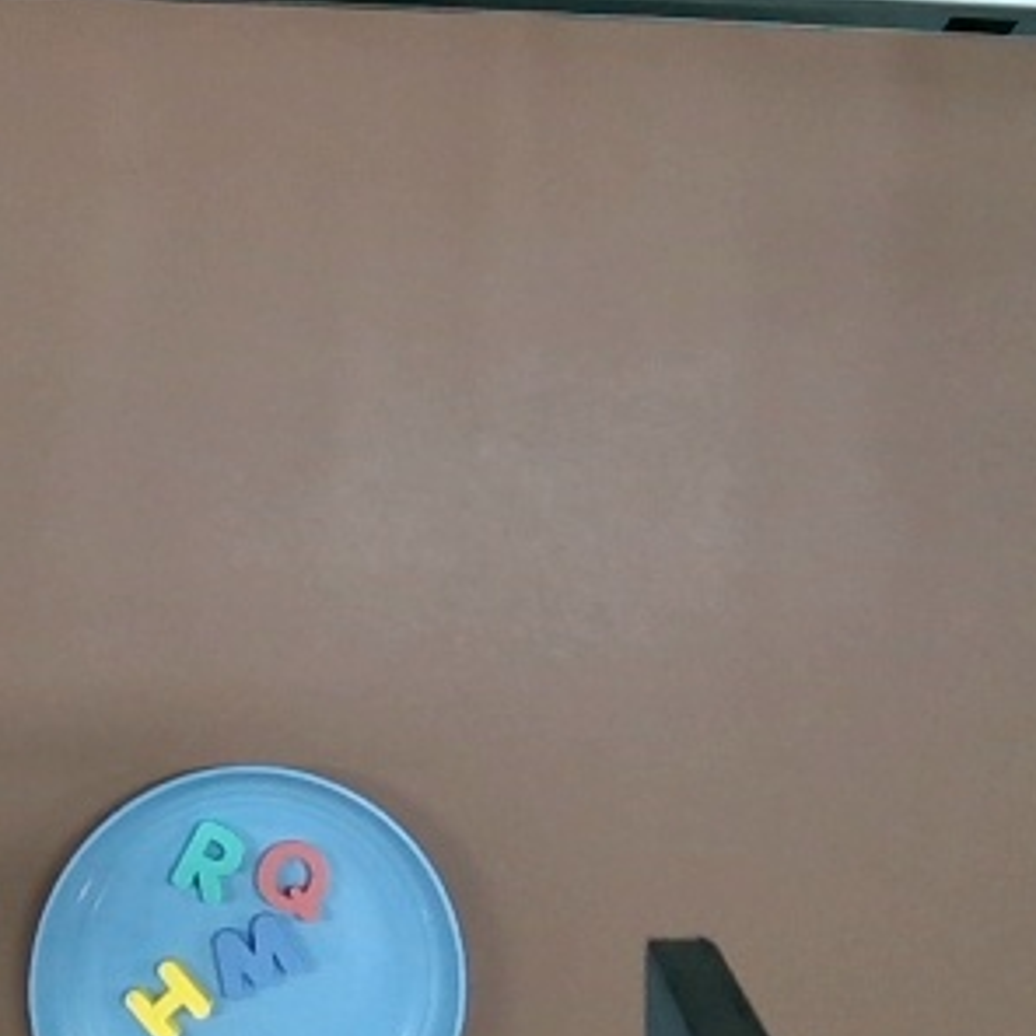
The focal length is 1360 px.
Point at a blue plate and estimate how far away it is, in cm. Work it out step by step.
Position in the image: (320, 953)
Endpoints: (29, 990), (463, 990)
Apparent size = 463 - 29 = 434 px
Real size: about 19.7 cm
Distance = focal length * real size / apparent size = 1360 * 19.7 / 434 = 61.7 cm
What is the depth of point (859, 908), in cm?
64.8
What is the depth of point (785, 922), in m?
0.646
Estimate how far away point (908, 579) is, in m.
0.666
